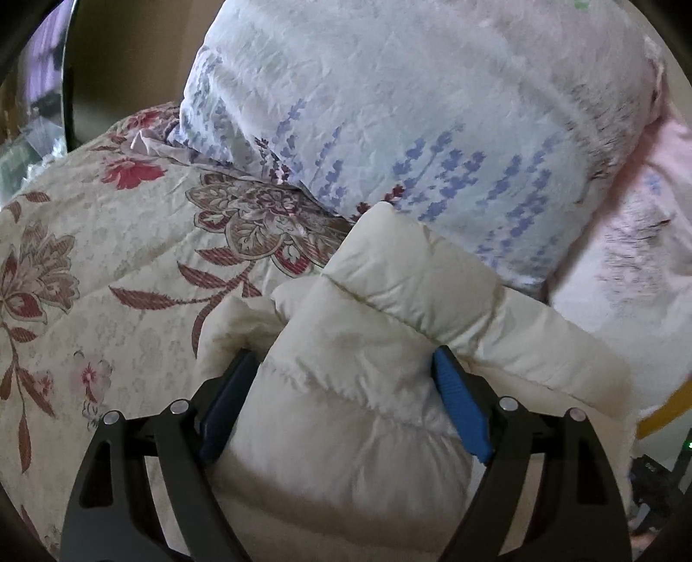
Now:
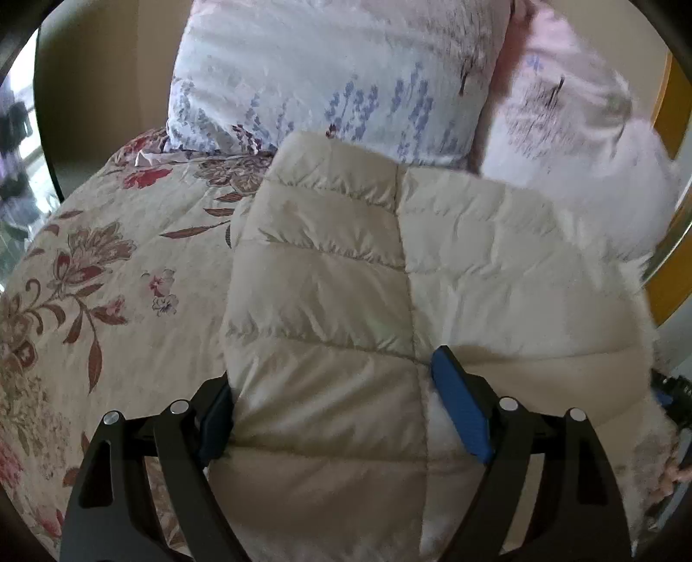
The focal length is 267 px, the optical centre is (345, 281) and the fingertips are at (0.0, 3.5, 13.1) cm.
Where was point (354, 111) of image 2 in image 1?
[436, 178]
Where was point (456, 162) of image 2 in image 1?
[534, 285]
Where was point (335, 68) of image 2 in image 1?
[435, 102]
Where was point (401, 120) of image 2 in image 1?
[496, 214]
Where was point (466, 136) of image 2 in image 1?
[559, 256]
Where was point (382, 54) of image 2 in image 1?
[508, 108]
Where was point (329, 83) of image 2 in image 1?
[417, 122]
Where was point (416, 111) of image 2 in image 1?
[521, 209]
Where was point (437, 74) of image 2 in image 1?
[565, 166]
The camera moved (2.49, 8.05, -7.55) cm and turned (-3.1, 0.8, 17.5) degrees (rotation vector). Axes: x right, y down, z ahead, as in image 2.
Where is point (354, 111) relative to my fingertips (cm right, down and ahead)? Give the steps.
Same point in image 1: (436, 178)
Lens distortion: too large to triangulate
Depth by eye ≈ 22.8 cm
Right of the camera ≈ 0.9 cm
Down from the camera ≈ -17.0 cm
From the fingertips = (right, down, depth) − fingertips = (0.9, -17.0, 22.8) − (0.0, 3.5, 13.1) = (0.9, -20.5, 9.7) cm
Between the fingers? no
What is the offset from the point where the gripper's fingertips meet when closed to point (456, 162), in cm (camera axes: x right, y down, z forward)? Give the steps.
Same point in image 1: (534, 285)
Lens distortion: too large to triangulate
Depth by eye ≈ 26.2 cm
Right of the camera ≈ 12.6 cm
Down from the camera ≈ -13.4 cm
From the fingertips = (right, down, depth) − fingertips = (12.6, -13.4, 26.2) − (0.0, 3.5, 13.1) = (12.6, -16.9, 13.1) cm
Between the fingers? no
